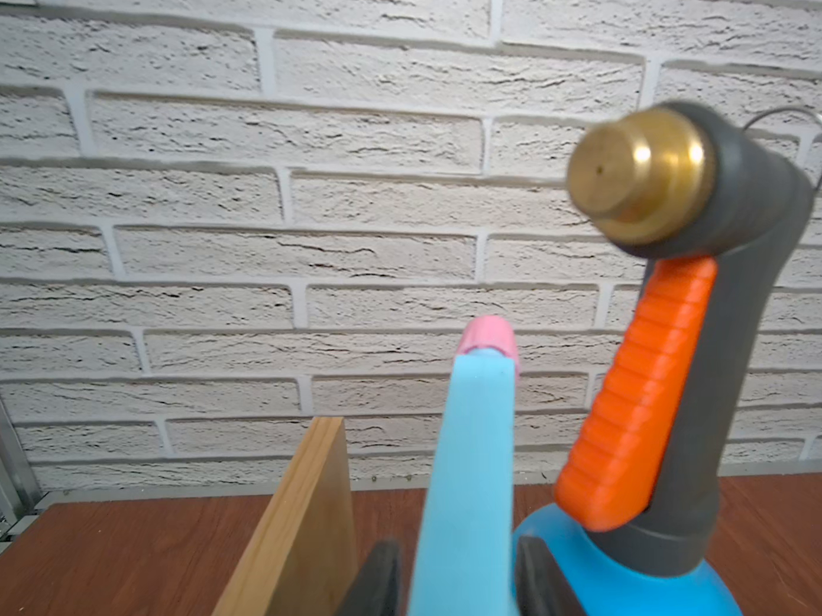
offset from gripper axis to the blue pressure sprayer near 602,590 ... right: 0.04 m / down: 0.03 m
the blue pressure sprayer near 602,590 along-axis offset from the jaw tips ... 0.01 m
